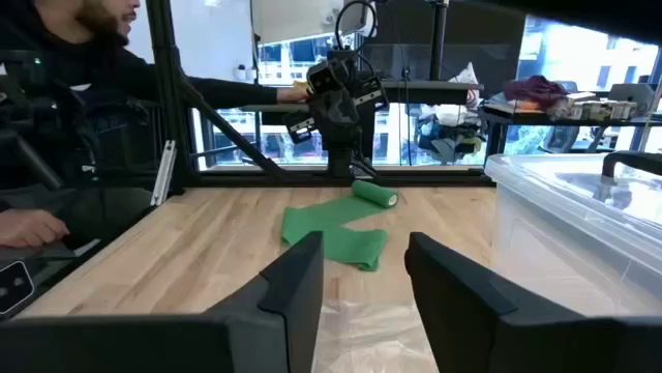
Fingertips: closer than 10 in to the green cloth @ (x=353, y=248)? No
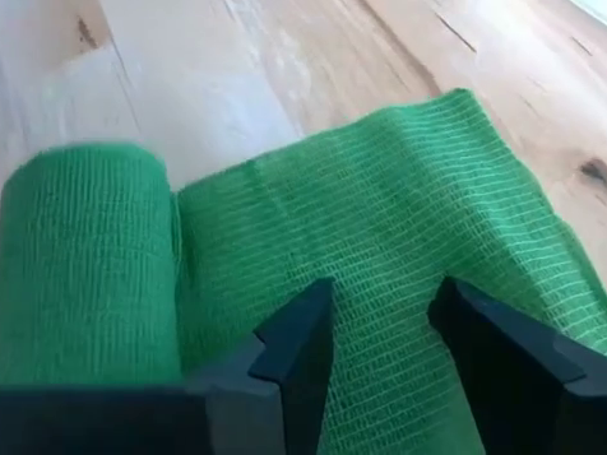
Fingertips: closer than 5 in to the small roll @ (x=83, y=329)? Yes
